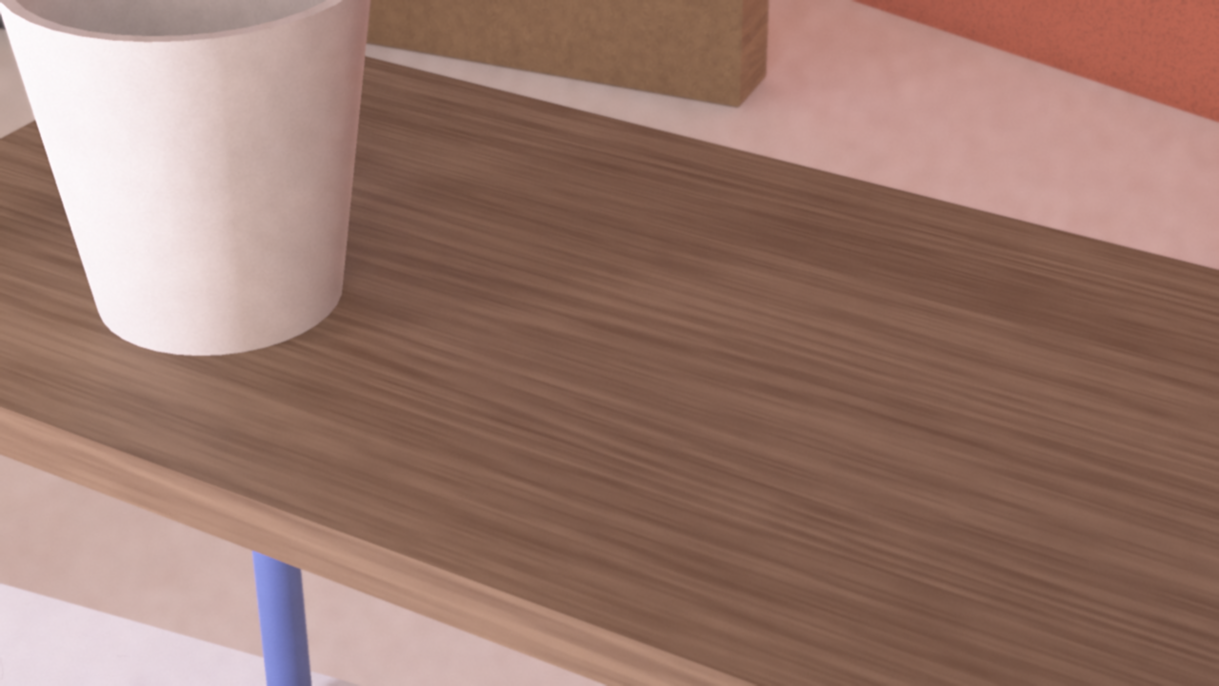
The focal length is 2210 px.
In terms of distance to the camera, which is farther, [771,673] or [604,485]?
[604,485]

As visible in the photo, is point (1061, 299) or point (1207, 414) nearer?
point (1207, 414)

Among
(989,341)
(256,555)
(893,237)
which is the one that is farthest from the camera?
(256,555)

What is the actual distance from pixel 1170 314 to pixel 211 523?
0.222 m

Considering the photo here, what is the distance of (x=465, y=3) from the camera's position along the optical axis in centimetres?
285.8

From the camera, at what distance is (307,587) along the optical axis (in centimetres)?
193.6

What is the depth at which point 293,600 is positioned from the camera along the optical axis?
76.3cm

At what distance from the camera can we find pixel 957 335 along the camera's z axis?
50.1 cm

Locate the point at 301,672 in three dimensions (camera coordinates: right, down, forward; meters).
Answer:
(-0.108, 0.116, 0.780)

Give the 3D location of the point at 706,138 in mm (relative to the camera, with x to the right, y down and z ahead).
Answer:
(118, -249, 2703)

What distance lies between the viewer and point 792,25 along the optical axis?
300.4cm

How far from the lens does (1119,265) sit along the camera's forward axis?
0.529 meters

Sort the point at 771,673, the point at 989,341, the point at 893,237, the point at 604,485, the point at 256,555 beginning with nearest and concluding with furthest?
the point at 771,673 < the point at 604,485 < the point at 989,341 < the point at 893,237 < the point at 256,555

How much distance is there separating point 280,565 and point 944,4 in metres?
2.344

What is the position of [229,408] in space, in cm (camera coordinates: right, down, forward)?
(-8.2, 1.4, 47.6)

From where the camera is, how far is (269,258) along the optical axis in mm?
483

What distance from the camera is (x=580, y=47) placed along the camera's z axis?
2.821 meters

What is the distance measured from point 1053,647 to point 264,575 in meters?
0.403

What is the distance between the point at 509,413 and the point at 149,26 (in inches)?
5.13

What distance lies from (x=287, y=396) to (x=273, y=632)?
12.01 inches

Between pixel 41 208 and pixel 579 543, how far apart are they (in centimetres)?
19.7

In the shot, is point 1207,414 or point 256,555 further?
point 256,555

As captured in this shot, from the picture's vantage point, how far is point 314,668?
1.842 metres
